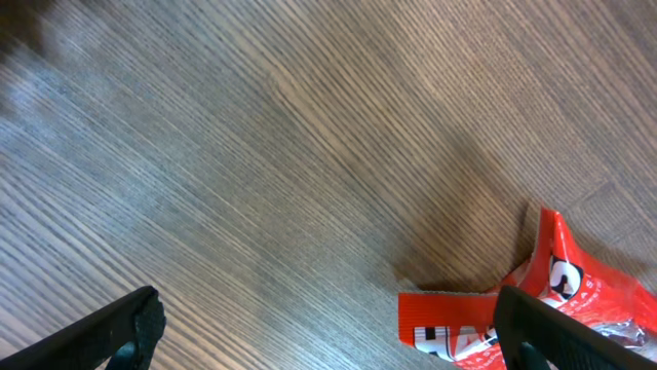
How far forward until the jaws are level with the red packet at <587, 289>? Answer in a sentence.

Along the tool axis, the red packet at <587, 289> sits beyond the tool tip by 0.058 metres.

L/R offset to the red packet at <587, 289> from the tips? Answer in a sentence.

Seen from the wrist camera, the red packet at <587, 289> is offset from the fingertips by 0.133 metres right.

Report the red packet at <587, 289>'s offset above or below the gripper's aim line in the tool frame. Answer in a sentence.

In gripper coordinates, the vertical correction needed to align with the red packet at <587, 289> is 0.049 metres down.

